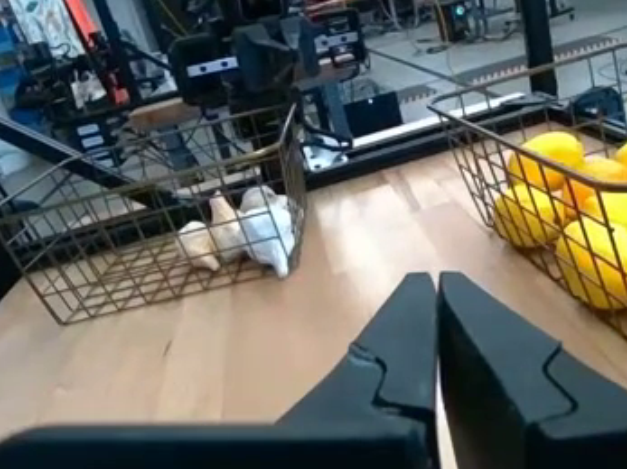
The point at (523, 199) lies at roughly 0.457 meters from the camera.
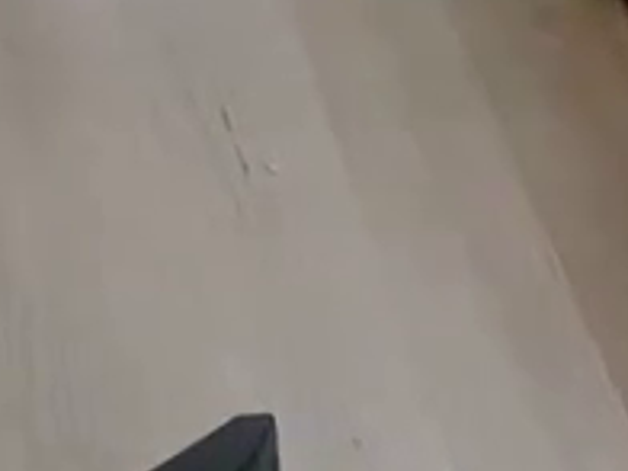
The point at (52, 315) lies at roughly 0.257 meters from the camera.
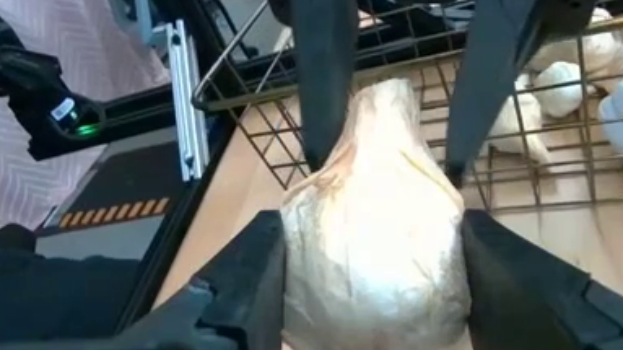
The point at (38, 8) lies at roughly 2.414 meters from the camera.
